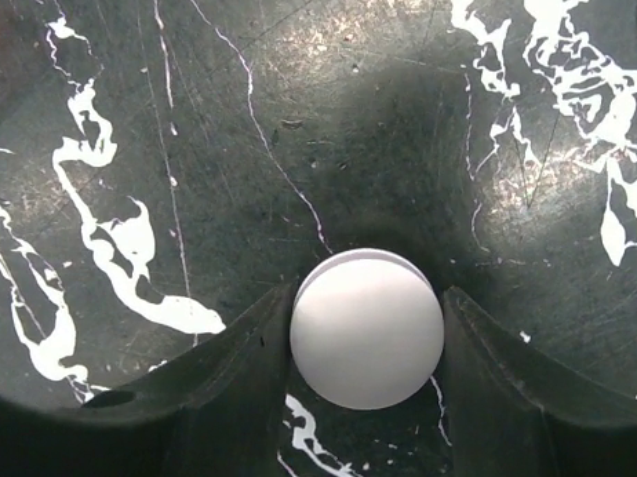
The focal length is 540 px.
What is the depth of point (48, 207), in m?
0.16
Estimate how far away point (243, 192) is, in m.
0.15
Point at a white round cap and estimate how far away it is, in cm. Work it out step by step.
Pixel: (366, 321)
Edges: (367, 248), (367, 408)
Apparent span = 408 - 248 = 160 px
Real span ~ 4.1 cm
Depth = focal length * real span / apparent span = 540 * 4.1 / 160 = 13.8 cm
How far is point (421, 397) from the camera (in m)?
0.17
